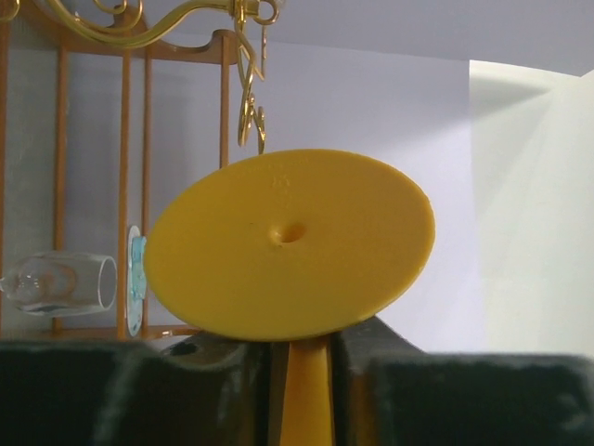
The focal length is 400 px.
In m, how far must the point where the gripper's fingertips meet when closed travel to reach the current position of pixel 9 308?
0.583

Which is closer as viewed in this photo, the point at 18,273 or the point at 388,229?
the point at 388,229

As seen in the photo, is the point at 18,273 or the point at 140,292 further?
the point at 140,292

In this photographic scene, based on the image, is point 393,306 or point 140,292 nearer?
point 140,292

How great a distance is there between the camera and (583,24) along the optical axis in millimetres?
796

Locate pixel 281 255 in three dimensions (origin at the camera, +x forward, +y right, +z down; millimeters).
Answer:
(103, -4, 8)

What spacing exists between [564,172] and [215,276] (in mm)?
1235

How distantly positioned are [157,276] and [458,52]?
1.002m

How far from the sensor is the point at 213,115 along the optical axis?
86.5 cm

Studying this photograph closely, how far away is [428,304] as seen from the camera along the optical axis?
0.885 m

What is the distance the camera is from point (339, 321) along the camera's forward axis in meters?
0.088

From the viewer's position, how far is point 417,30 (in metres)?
0.840

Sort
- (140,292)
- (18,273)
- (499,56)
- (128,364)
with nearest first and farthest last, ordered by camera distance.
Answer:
(128,364) → (18,273) → (140,292) → (499,56)

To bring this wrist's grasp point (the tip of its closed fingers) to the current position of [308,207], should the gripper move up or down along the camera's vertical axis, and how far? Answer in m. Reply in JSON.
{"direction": "up", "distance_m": 0.023}

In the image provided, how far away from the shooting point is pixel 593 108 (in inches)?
42.38

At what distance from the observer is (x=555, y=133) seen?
3.477 ft

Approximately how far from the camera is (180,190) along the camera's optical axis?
833 mm

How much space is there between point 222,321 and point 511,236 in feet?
3.622

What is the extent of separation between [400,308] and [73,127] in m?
0.747

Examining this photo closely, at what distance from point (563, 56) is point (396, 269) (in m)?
1.107

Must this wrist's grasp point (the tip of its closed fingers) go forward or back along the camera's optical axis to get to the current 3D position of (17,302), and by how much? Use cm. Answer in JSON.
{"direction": "forward", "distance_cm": 26.0}

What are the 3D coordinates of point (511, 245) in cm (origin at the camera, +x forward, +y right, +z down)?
(102.3, 57.1, 6.1)

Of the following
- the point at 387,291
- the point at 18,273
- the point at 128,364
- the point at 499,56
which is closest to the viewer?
the point at 128,364

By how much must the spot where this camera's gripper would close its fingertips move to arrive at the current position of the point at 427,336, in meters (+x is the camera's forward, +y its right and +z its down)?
(0.726, 0.288, 0.236)

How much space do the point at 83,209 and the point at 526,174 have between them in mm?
1056

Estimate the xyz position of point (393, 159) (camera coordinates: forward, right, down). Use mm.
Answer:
(912, 223, -146)

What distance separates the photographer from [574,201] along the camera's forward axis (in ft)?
3.473
